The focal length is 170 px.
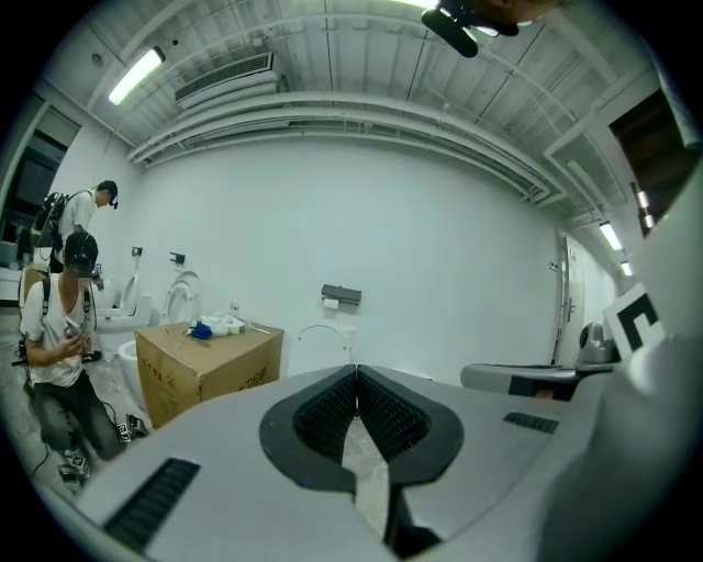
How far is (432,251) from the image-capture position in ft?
4.177

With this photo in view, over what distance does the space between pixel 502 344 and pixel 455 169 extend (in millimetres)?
1793

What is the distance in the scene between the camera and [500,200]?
4.328 feet

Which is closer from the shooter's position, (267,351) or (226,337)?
(226,337)

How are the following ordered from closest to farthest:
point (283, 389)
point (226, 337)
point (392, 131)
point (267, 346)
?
point (283, 389) < point (226, 337) < point (267, 346) < point (392, 131)

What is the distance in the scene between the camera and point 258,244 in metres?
1.271

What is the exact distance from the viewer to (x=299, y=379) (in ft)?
0.279

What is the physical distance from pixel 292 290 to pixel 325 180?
98.1cm

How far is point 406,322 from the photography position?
4.078 ft

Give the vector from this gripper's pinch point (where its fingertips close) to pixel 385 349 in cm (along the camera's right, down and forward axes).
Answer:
(23.5, 48.2, 112.3)

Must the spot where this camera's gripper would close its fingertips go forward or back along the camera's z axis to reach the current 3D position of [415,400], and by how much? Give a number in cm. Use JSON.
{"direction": "back", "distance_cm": 4.7}

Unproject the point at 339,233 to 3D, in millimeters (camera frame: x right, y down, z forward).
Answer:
(-110, -380, 1274)

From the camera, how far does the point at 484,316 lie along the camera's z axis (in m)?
1.250

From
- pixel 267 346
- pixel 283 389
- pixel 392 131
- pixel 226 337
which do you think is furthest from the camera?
pixel 392 131

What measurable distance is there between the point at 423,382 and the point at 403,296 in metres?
1.224

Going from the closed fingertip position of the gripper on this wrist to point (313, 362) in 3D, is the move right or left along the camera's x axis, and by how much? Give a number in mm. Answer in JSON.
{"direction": "left", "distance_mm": 250}

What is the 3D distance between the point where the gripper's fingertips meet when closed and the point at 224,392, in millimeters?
859

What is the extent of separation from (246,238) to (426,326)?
168.5 centimetres

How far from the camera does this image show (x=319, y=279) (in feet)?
4.111

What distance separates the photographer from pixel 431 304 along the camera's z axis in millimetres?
1251

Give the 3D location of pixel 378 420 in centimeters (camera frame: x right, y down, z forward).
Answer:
(1.4, 8.2, 8.0)

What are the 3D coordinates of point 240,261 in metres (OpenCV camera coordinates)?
(-0.982, -0.170, 1.265)

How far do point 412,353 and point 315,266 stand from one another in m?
1.039

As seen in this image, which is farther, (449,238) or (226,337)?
(449,238)

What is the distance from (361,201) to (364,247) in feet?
1.315

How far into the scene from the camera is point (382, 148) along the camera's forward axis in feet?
4.379
